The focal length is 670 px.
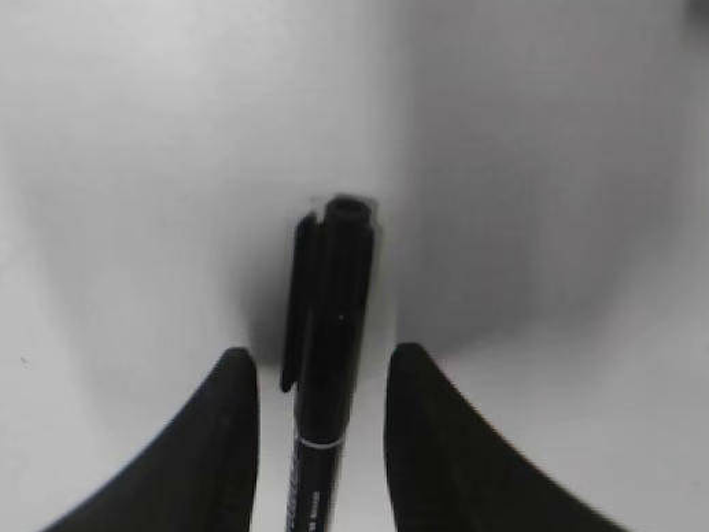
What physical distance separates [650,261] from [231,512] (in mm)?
78

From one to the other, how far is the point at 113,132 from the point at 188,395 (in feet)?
0.189

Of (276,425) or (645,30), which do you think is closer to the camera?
(645,30)

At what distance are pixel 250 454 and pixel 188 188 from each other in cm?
4.5

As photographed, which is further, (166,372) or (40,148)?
(166,372)

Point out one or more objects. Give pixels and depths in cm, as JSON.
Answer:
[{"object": "pen", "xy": [335, 310], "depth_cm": 11.5}]

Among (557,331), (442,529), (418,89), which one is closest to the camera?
(442,529)

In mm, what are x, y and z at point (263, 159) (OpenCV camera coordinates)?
(-15, -17, 108)

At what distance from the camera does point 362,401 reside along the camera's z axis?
0.138 meters

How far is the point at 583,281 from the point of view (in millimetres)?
118

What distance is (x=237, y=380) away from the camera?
102 millimetres

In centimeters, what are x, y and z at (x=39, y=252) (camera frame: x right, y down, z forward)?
(-5.6, -0.2, 11.9)

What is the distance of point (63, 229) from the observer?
0.116 meters

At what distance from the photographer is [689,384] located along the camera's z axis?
5.07 inches

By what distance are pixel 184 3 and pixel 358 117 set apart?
3.0 centimetres

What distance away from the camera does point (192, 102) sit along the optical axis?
0.338 feet

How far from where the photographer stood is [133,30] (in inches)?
3.85

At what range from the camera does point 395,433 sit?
0.108m
